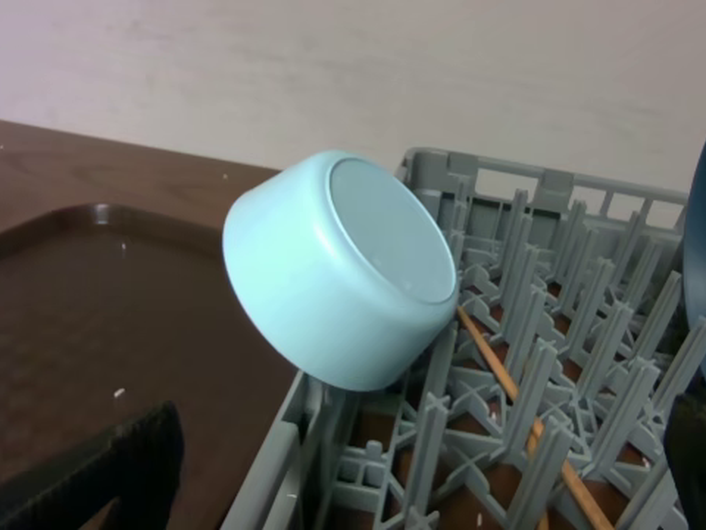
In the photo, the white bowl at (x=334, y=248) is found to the left of the gripper.
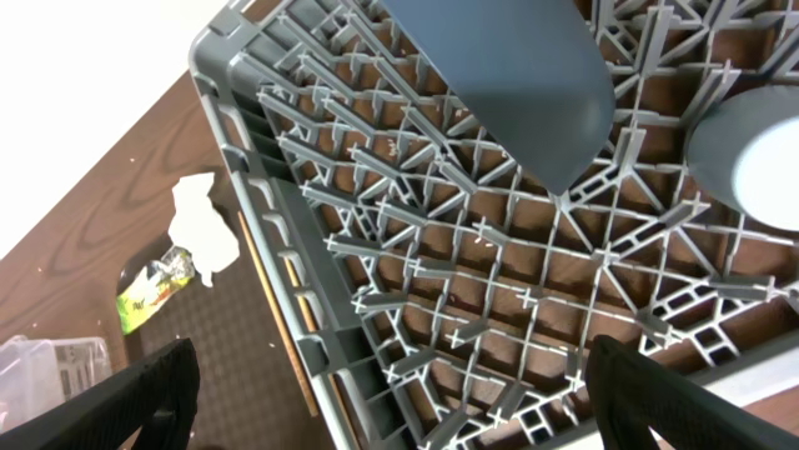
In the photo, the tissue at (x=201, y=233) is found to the left of the gripper.
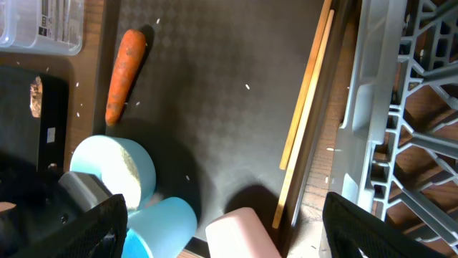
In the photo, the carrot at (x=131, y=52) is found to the left of the gripper.
